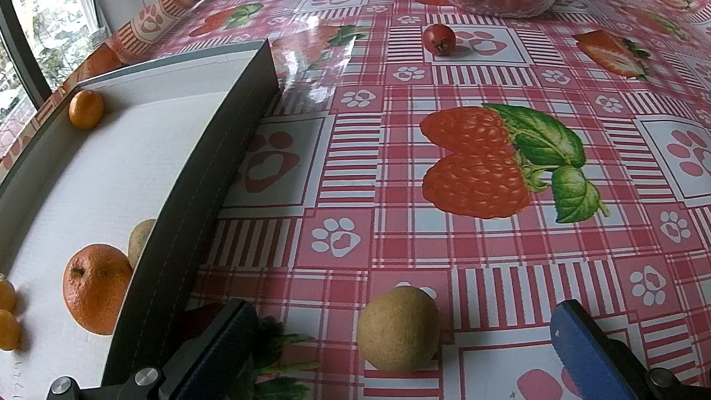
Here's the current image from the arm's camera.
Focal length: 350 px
1. If the robot was trying to centre the white tray at (165, 149), did its aim overshoot to the right?
yes
2. Should the operator aim the camera further left or right to frame the white tray at (165, 149) in the middle?
left
